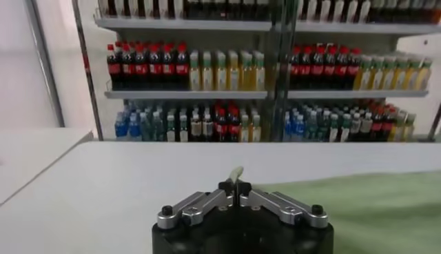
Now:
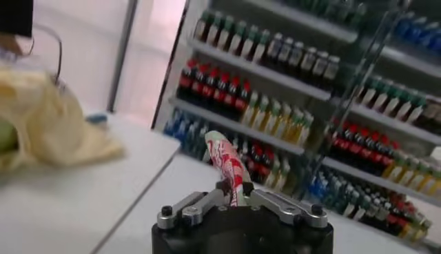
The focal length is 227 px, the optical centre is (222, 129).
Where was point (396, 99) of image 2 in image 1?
[340, 1]
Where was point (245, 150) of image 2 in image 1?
[208, 117]
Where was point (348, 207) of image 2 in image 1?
[331, 132]
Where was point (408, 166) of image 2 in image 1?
[376, 68]
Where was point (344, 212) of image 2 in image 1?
[330, 138]
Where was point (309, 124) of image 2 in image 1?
[261, 63]
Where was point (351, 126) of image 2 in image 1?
[305, 48]
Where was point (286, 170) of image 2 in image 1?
[257, 119]
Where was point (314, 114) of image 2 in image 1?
[264, 50]
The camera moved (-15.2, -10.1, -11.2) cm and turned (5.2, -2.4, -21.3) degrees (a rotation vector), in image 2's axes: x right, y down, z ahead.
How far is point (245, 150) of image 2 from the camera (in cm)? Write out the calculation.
Same point in image 1: (208, 117)
Lens distortion: small
With the camera's turn undone = (208, 117) rotated by (-5.2, 2.4, 21.3) degrees = (219, 135)
Shift in x = 219 - 245 = -26 px
Pixels from centre = 219 - 222 = -3 px
Depth = (focal length * move right - pixels from centre * move ahead) / shift = (227 * (-15.2) - (-3) * (-11.2)) / (-26) = (-3450.4 - 33.6) / (-26) = -3484 / (-26) = 134.0 cm
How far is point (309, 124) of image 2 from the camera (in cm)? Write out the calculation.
Same point in image 1: (261, 63)
Lens distortion: small
With the camera's turn undone = (261, 63) rotated by (-5.2, 2.4, 21.3) degrees = (287, 104)
Shift in x = 287 - 309 = -22 px
Pixels from centre = 287 - 222 = 65 px
Depth = (focal length * move right - pixels from centre * move ahead) / shift = (227 * (-15.2) - 65 * (-11.2)) / (-22) = (-3450.4 - (-728)) / (-22) = -2722.4 / (-22) = 123.7 cm
